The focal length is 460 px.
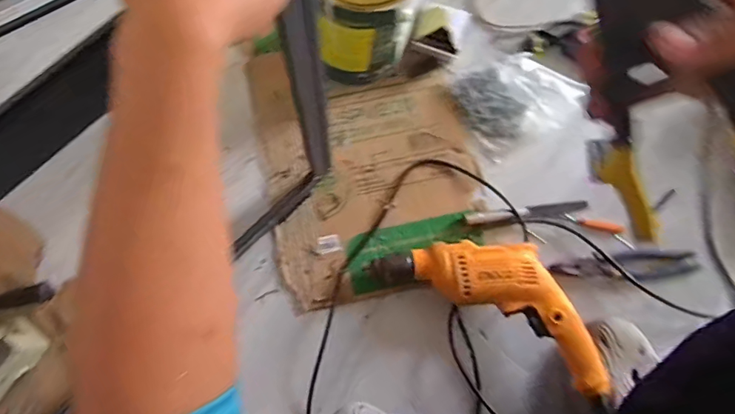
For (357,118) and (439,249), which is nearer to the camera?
(439,249)

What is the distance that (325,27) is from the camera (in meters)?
0.63

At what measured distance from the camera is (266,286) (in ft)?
2.29

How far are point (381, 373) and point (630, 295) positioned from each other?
37.6 centimetres

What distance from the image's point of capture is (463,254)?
0.67 m

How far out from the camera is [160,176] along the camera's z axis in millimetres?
187

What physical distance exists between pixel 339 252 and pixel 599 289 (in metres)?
0.38

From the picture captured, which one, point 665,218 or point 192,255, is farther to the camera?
point 665,218

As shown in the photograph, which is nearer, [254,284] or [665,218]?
[254,284]

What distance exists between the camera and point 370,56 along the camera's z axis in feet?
2.25

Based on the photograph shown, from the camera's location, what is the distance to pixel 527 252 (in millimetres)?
680

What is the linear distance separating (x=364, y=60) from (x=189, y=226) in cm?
55.2

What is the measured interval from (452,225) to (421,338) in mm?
176

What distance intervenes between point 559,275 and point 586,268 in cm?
4.5

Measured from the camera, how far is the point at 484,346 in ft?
2.33

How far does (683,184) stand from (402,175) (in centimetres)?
41.4

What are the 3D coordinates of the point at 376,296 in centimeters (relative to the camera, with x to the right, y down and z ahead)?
(0.9, 13.3, 70.8)

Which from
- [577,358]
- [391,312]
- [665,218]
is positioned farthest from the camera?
[665,218]

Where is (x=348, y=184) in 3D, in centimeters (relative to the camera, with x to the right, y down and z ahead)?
(-3.4, -3.8, 74.2)

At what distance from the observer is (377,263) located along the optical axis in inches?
26.79

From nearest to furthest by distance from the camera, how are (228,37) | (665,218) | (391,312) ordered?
(228,37), (391,312), (665,218)

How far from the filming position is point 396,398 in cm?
67.5

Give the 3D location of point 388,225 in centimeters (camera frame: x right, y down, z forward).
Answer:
(2.8, 2.7, 71.9)
